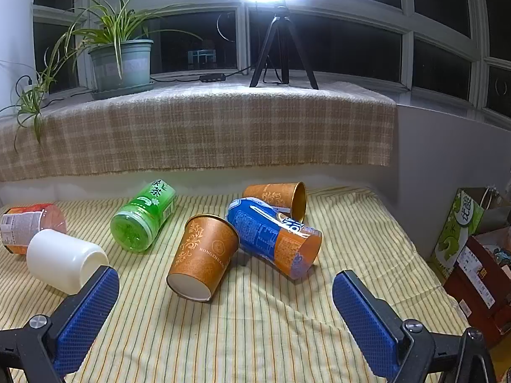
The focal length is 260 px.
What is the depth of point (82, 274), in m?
0.241
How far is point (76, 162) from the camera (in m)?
0.443
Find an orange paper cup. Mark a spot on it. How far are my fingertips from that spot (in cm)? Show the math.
Where the fingertips would meet: at (225, 263), depth ≈ 12.9 cm
Orange paper cup: at (204, 257), depth ≈ 26.5 cm
Ahead = object depth − fingertip depth = 26.5 − 12.9 = 13.6 cm
Right of the fingertips ≈ -2.1 cm
Down from the fingertips ≈ 3.2 cm
Distance = √(ahead² + right² + down²) = √(13.6² + (-2.1)² + 3.2²) = 14.1 cm
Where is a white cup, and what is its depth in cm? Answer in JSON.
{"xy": [64, 261], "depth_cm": 24.1}
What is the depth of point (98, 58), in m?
0.445
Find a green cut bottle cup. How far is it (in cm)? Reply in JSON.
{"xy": [143, 217], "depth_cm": 33.4}
